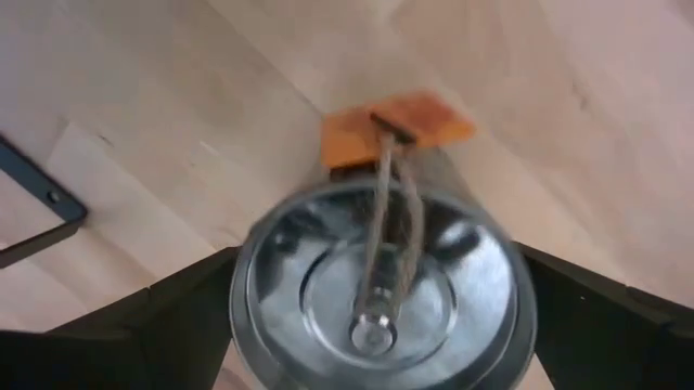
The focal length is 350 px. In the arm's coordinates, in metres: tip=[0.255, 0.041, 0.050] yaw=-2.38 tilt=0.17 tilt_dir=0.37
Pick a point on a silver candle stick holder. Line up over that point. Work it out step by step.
Silver candle stick holder: at (373, 287)
Going straight down, the gripper lands at: (377, 256)
Gap right in the picture: about 0.001 m
Gap up in the picture: about 0.001 m
Picture right, in the arm's axes = (cos(yaw), sin(yaw)) = (cos(-2.38), sin(-2.38)) = (-0.724, -0.690)
Picture up, in the arm's axes = (-sin(yaw), cos(yaw)) = (0.690, -0.724)
Move = gap right * picture right + gap up * picture up = 0.001 * (-0.724, -0.690) + 0.001 * (0.690, -0.724) = (0.000, -0.001) m
New position = tip + move = (0.255, 0.041) + (0.000, -0.001) = (0.255, 0.040) m
Distance to move = sqrt(0.000^2 + (-0.001)^2) = 0.001 m
Lined up before moving (within 0.02 m)? 0.001 < 0.02, so yes
